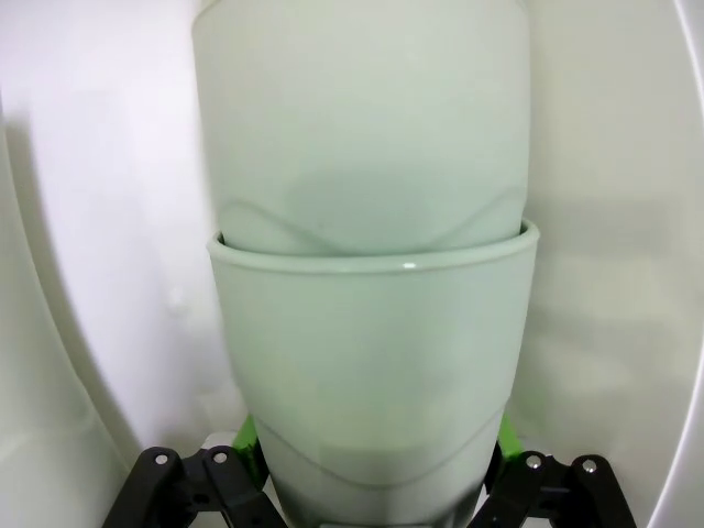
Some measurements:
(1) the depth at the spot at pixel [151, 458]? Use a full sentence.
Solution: The camera sees the spot at pixel [151, 458] at a depth of 8.6 centimetres.
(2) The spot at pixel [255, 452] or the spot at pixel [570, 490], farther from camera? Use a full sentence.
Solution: Of the spot at pixel [255, 452] and the spot at pixel [570, 490], the one sitting further away is the spot at pixel [255, 452].
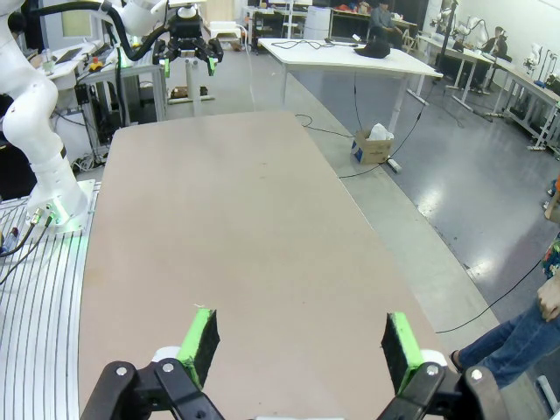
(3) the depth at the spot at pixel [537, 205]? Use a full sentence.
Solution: The camera sees the spot at pixel [537, 205] at a depth of 187.8 centimetres.
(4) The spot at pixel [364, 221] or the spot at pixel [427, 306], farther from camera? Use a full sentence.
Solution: Of the spot at pixel [364, 221] and the spot at pixel [427, 306], the one sitting further away is the spot at pixel [427, 306].
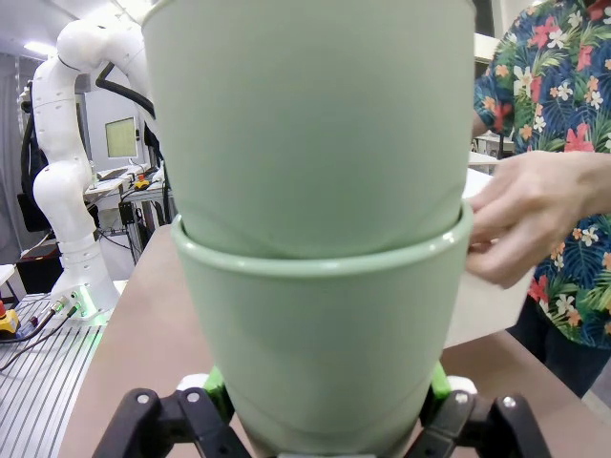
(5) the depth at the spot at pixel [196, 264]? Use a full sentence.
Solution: The camera sees the spot at pixel [196, 264] at a depth of 6.6 centimetres.
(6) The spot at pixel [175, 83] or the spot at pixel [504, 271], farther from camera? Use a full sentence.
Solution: Of the spot at pixel [175, 83] and the spot at pixel [504, 271], the one sitting further away is the spot at pixel [504, 271].
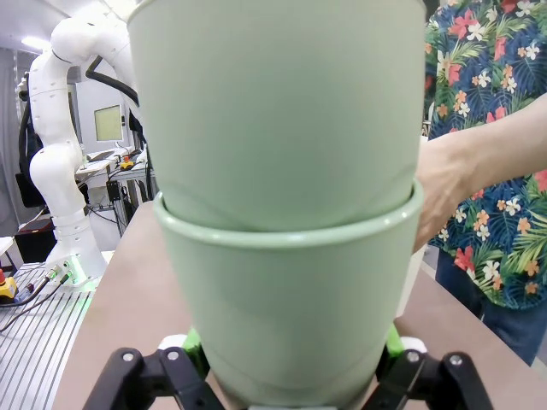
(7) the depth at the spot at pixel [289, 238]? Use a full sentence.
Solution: The camera sees the spot at pixel [289, 238] at a depth of 6.0 centimetres.
